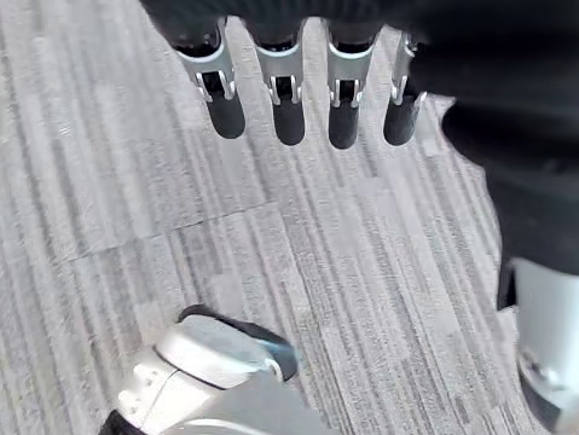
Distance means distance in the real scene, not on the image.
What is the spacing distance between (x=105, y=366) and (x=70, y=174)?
0.27m

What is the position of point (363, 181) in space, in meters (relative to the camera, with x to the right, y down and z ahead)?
(0.138, -0.067, 0.667)

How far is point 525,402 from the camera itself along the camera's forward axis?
655mm

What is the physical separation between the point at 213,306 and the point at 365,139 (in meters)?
0.40

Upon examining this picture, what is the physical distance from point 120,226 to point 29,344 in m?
0.18

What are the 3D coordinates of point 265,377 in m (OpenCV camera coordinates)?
(-0.015, 0.107, 0.252)

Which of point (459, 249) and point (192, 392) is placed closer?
point (192, 392)

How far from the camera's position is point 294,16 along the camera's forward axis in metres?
0.07

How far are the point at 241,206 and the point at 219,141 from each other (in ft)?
0.37

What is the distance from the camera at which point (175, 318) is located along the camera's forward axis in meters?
0.56

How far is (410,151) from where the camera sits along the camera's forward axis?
2.305ft

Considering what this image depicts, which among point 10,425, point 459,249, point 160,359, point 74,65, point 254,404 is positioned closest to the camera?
point 254,404

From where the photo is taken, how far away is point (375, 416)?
23.37 inches

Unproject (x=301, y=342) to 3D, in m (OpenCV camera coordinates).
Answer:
(0.021, 0.199, 0.590)

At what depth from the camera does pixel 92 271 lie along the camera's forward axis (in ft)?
1.79

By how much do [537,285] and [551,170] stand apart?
44 mm

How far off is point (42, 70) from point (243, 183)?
1.093 ft

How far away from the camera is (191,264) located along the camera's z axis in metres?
0.58

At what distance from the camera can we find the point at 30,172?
0.56 m

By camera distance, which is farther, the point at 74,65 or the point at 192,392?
the point at 74,65

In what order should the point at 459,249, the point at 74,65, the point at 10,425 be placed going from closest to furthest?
the point at 10,425, the point at 74,65, the point at 459,249

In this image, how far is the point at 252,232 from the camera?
0.60 m

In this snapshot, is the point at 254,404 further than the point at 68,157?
No
